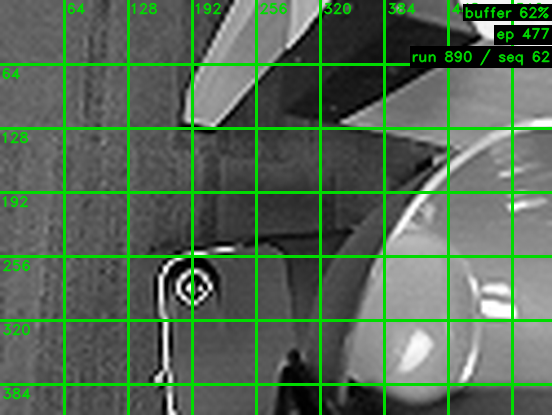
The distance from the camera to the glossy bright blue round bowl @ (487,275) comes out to 7.4 inches.
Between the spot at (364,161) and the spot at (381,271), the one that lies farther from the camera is the spot at (364,161).
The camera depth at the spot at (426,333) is 6.9 inches.
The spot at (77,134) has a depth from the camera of 34.5 inches.
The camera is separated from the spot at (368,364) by 6.3 inches.
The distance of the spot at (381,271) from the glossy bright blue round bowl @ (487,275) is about 2.2 inches.
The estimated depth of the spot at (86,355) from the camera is 33.3 inches.
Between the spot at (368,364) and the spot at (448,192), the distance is 2.9 inches.
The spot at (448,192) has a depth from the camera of 6.4 inches.
